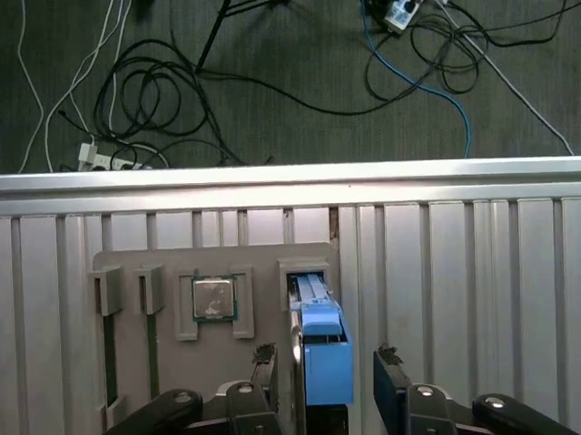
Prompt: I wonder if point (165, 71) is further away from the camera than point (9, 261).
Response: Yes.

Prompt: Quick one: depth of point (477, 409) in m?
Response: 0.100

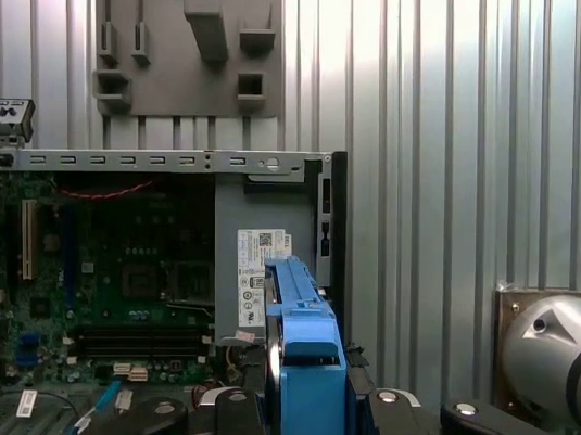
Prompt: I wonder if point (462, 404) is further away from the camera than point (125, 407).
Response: No.

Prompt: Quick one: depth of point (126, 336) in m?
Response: 0.470

